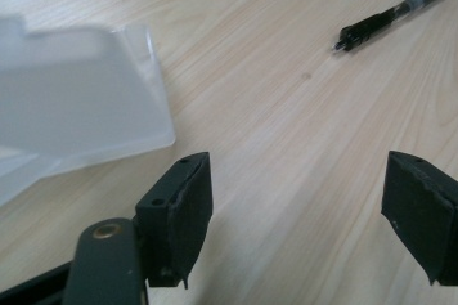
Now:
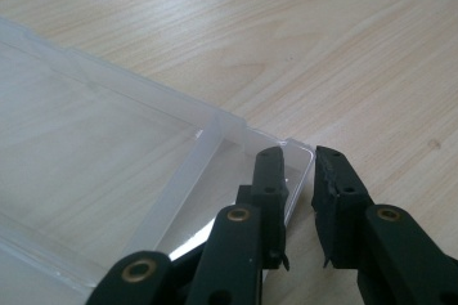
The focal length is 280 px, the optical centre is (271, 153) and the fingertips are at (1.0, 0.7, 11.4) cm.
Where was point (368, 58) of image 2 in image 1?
[247, 25]
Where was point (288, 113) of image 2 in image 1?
[187, 74]
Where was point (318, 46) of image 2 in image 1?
[204, 23]
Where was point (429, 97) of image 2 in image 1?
[298, 44]
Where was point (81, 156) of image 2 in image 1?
out of view
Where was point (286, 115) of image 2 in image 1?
[186, 75]
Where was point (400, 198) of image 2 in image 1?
[284, 118]
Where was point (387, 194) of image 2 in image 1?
[273, 117]
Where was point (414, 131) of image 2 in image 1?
[290, 70]
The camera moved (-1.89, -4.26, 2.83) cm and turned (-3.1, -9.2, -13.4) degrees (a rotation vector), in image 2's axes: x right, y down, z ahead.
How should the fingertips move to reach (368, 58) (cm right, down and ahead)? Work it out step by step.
In image 1: (247, 25)
Lens distortion: small
Without the rotation = (247, 25) rotated by (3.1, 9.2, 13.4) degrees = (325, 8)
Shift in y = 8 − 58 = -50 px
Pixels from centre = 8 − 153 = -145 px
Depth = (focal length × move down − pixels from centre × move ahead) ÷ shift = (280 × (-4.26) − (-145) × 2.83) ÷ (-50) = (-1192.8 − (-410.35)) ÷ (-50) = -782.45 ÷ (-50) = 15.6 cm
Right of the camera = (x − centre x) × depth ÷ focal length = (368 − 271) × 15.6 ÷ 280 = 5.4 cm
Down from the camera = (y − centre y) × depth ÷ focal length = (58 − 153) × 15.6 ÷ 280 = -5.3 cm
From the fingertips = (right, down, depth) − fingertips = (5.4, -5.3, 15.6) − (1.0, 0.7, 11.4) = (4.4, -6.0, 4.2) cm
Between the fingers? no
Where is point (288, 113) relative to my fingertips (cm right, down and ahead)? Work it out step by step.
In image 1: (187, 74)
Lens distortion: small
Without the rotation = (187, 74) rotated by (3.1, 9.2, 13.4) degrees = (255, 48)
Shift in y = 48 − 113 = -65 px
Pixels from centre = 48 − 153 = -105 px
Depth = (focal length × move down − pixels from centre × move ahead) ÷ shift = (280 × (-4.26) − (-105) × 2.83) ÷ (-65) = (-1192.8 − (-297.15)) ÷ (-65) = -895.65 ÷ (-65) = 13.8 cm
Right of the camera = (x − centre x) × depth ÷ focal length = (288 − 271) × 13.8 ÷ 280 = 0.8 cm
Down from the camera = (y − centre y) × depth ÷ focal length = (113 − 153) × 13.8 ÷ 280 = -2.0 cm
From the fingertips = (right, down, depth) − fingertips = (0.8, -2.0, 13.8) − (1.0, 0.7, 11.4) = (-0.2, -2.7, 2.4) cm
Between the fingers? no
